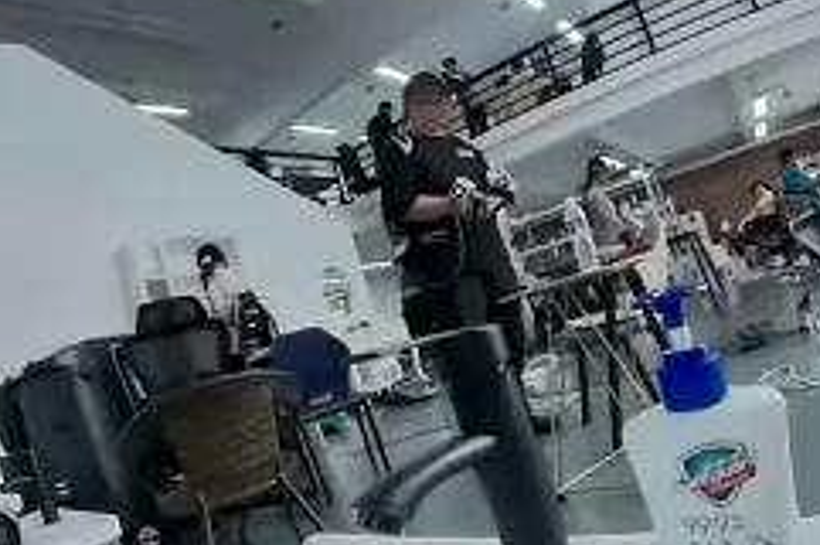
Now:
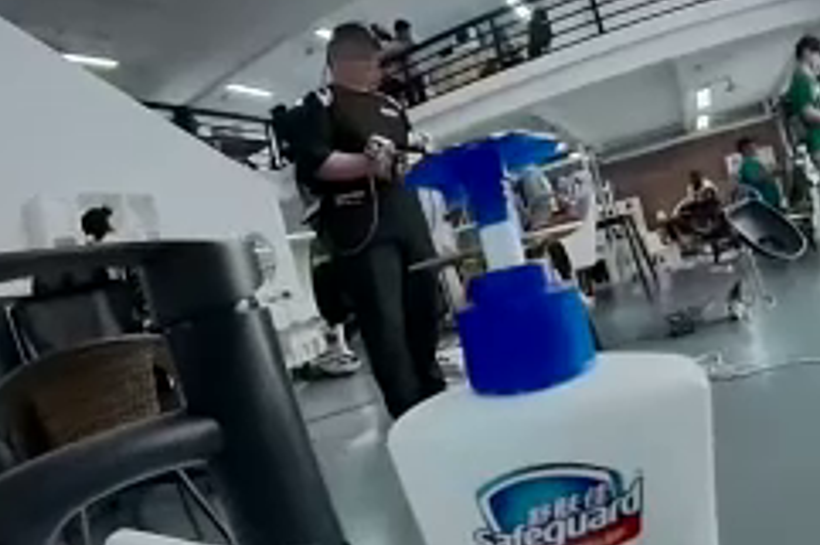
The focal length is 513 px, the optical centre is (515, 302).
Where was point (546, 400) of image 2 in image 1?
[707, 416]
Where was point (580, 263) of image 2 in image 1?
[657, 286]
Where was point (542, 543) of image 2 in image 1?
[710, 485]
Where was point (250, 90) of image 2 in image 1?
[315, 129]
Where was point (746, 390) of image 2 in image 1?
[819, 401]
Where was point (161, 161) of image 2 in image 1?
[240, 203]
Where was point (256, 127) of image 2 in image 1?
[325, 165]
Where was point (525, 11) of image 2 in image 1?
[577, 36]
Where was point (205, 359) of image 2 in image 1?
[482, 402]
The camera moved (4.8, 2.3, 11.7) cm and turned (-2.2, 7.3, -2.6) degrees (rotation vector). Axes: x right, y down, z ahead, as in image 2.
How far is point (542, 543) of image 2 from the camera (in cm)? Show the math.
Same point in image 1: (710, 485)
Lens distortion: too large to triangulate
Estimated depth: about 10.2 cm
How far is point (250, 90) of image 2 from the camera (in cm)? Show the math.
Same point in image 1: (315, 129)
Lens distortion: too large to triangulate
Estimated depth: about 711.9 cm
